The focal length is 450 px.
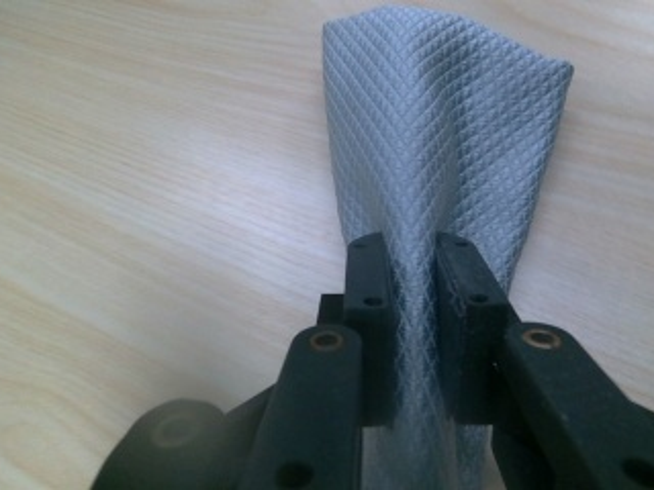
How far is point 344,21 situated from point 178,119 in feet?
0.239

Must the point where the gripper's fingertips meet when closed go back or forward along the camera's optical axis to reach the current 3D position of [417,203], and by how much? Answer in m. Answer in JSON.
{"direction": "back", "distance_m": 0.027}

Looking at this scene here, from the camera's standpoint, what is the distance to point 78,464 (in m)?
0.123

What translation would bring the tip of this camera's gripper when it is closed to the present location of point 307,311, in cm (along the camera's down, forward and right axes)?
(1.2, 1.4, -2.4)

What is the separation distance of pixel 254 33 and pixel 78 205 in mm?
86

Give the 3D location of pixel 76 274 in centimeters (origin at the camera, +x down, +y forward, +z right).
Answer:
(0.9, 14.5, -7.7)

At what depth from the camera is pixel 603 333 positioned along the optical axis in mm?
106

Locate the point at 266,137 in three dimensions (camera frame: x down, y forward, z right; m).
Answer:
(-0.035, 0.148, -0.019)

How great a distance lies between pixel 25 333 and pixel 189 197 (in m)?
0.063

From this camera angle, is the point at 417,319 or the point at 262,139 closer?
the point at 417,319

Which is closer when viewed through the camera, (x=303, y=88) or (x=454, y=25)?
(x=454, y=25)

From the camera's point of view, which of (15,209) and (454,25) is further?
(15,209)

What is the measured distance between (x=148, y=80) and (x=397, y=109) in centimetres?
11.2

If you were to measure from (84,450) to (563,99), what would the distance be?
5.99 inches

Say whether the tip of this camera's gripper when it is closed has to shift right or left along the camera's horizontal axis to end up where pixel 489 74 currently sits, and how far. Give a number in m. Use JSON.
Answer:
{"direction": "right", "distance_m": 0.018}

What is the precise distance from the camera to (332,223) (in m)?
0.133

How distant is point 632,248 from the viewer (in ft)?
0.368

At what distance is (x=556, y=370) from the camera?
5.8 cm

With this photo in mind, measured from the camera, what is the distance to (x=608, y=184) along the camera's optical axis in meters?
0.119

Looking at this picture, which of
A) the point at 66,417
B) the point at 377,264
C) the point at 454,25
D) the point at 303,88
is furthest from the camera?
the point at 303,88

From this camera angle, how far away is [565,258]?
0.115 meters

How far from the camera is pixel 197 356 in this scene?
0.127 m

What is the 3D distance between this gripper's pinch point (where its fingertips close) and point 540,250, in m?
0.040

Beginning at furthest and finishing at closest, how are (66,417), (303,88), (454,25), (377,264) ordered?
(303,88) → (66,417) → (454,25) → (377,264)

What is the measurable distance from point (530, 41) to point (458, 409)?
0.416ft

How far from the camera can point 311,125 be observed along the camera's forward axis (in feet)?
0.481

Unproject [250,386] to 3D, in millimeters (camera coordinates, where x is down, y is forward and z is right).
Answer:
(38, 121, -20)
